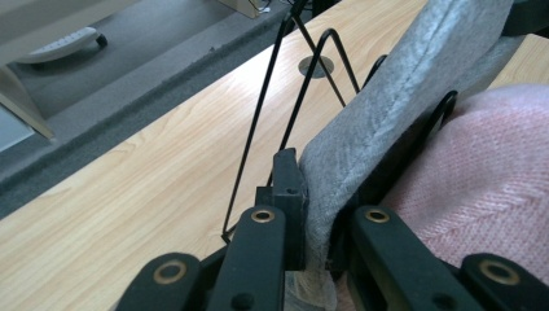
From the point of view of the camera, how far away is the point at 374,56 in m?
0.395

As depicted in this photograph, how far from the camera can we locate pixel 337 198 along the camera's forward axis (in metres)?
0.076

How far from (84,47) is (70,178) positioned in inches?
61.12

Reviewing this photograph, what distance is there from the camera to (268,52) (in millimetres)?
418

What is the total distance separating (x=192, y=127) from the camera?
1.148 feet

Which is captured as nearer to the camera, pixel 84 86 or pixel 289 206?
pixel 289 206

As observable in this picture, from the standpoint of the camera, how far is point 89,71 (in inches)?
54.94

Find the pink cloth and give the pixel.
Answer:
[491,161]

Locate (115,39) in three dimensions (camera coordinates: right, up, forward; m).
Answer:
(-0.872, 0.637, 1.529)

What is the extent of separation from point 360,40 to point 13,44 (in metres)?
1.148

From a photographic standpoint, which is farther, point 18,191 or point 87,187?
point 18,191

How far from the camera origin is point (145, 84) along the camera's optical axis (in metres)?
1.309

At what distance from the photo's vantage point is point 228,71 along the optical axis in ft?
4.326

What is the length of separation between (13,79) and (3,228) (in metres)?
1.430

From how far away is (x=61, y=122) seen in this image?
1.224m

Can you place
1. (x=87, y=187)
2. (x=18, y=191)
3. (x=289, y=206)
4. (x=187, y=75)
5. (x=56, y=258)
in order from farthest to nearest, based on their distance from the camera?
(x=187, y=75) > (x=18, y=191) > (x=87, y=187) > (x=56, y=258) > (x=289, y=206)

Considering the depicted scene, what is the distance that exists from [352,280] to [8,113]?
1.370 m

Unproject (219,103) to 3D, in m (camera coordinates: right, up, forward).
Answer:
(-0.073, 0.069, 0.370)
